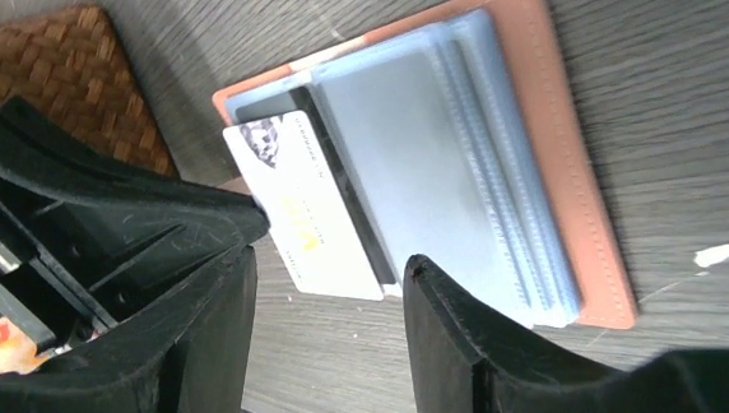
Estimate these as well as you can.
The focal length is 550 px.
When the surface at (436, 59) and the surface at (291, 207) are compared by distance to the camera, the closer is the surface at (436, 59).
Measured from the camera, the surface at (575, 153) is 143 millimetres away.
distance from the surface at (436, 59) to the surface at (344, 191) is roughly 74 millimetres
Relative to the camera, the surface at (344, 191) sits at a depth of 207 millimetres.
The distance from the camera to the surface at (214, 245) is 241 millimetres.
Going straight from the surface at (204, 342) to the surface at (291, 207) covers 145 millimetres.
